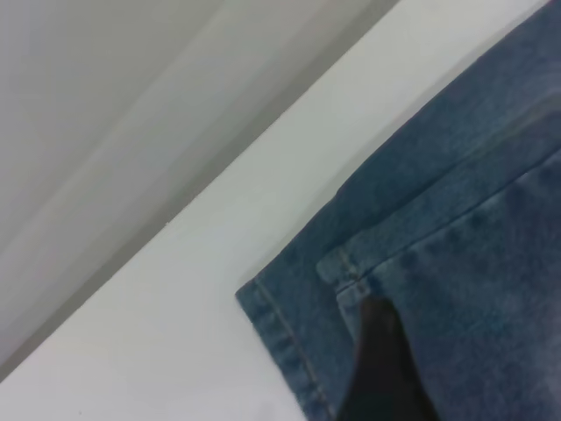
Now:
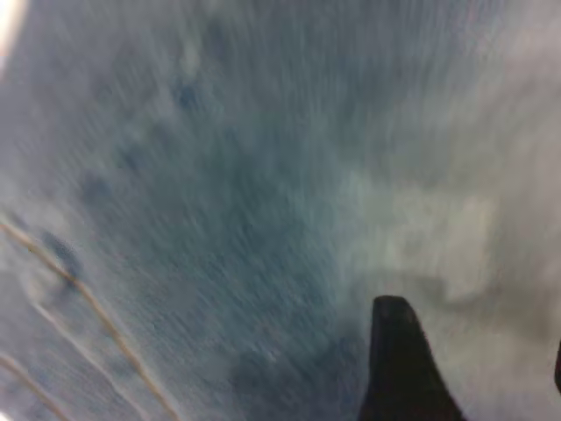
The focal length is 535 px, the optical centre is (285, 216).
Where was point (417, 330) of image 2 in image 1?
on the gripper
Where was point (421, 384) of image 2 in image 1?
on the gripper
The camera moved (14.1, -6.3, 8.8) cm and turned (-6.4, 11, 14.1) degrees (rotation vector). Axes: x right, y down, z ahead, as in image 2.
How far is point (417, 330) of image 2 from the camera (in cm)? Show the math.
Same point in image 1: it moves with the camera, so can't triangulate
Estimated depth ≈ 10.7 cm
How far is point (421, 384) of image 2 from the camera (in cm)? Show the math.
Same point in image 1: it moves with the camera, so can't triangulate
Estimated depth ≈ 8.8 cm
